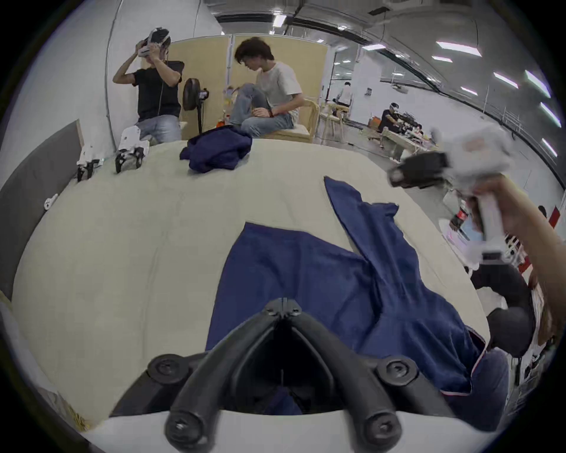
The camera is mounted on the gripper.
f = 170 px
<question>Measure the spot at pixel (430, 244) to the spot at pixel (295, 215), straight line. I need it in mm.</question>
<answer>About 443 mm apart.</answer>
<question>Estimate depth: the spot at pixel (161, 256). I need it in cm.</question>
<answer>The depth is 26.8 cm.</answer>
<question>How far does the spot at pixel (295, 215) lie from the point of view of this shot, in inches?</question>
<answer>It's about 15.7 in away.</answer>
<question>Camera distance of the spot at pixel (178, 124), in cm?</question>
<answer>It's roughly 92.2 cm from the lens.</answer>
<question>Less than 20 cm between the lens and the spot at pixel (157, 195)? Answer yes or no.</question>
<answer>No.</answer>
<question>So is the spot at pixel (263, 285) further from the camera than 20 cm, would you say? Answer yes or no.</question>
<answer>Yes.</answer>
